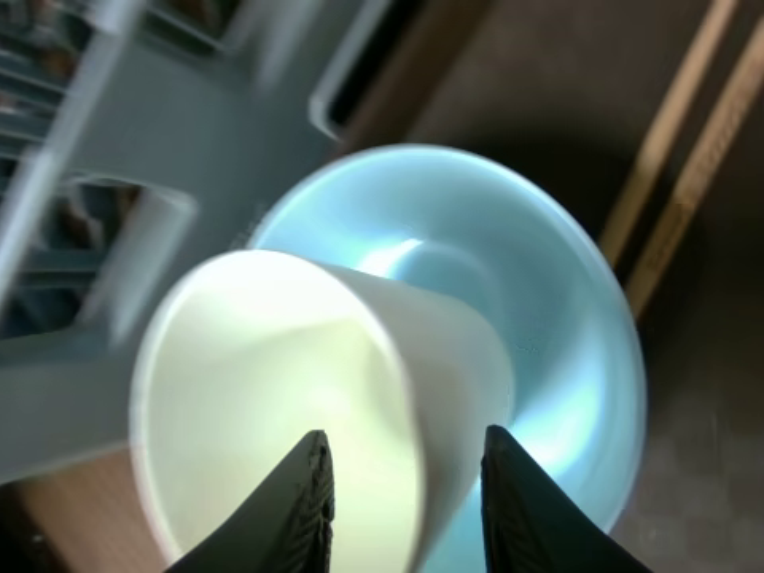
Of the chopsticks at pixel <713, 139> or the small white cup at pixel <258, 416>, which would a right-moving sweep hit last?
A) the small white cup
B) the chopsticks

B)

Sweeping across the picture rightward, which of the chopsticks at pixel <713, 139> or the small white cup at pixel <258, 416> gets touched last?
A) the small white cup
B) the chopsticks

B)

If this photo were flipped upside down, would the small white cup at pixel <258, 416> appear below the chopsticks at pixel <713, 139>?
A) no
B) yes

A)

Suppose you stand behind the camera facing the same way. Which shoulder, right or left, is the blue bowl at pixel <545, 319> closer to?
A) right
B) left

A)

